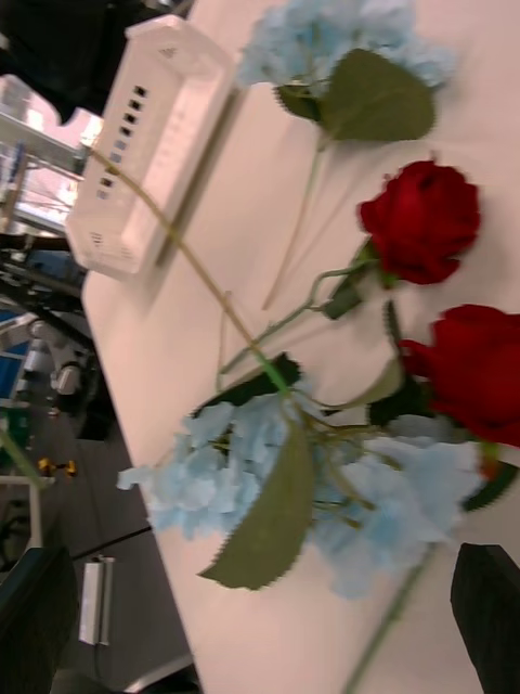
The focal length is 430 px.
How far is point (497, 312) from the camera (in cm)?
23.3
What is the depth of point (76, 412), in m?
2.688
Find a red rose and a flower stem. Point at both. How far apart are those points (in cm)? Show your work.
Red rose: at (419, 222), depth ≈ 25.6 cm
Flower stem: at (320, 145), depth ≈ 44.5 cm
Offset in the image plane ≈ 14.0 cm
Depth offset = 44.5 - 25.6 = 18.9 cm
Distance = √(offset in the image plane² + depth offset²) = √(14.0² + 18.9²) = 23.5 cm
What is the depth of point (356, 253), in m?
0.337
